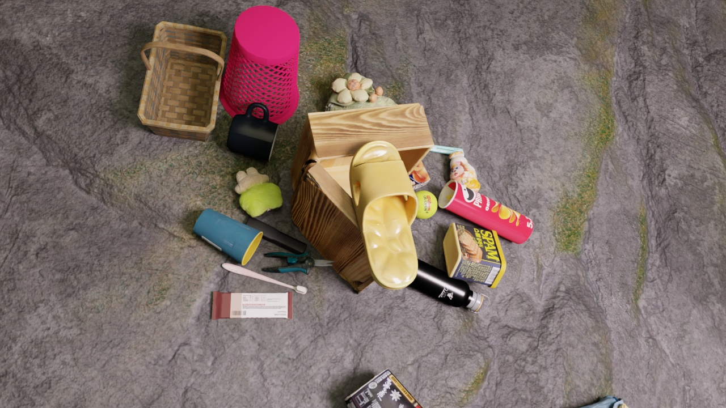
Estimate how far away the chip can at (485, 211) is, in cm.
119.7
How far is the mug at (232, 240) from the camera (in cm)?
105.3
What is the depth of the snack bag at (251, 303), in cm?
104.6
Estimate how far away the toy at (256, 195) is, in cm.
111.3
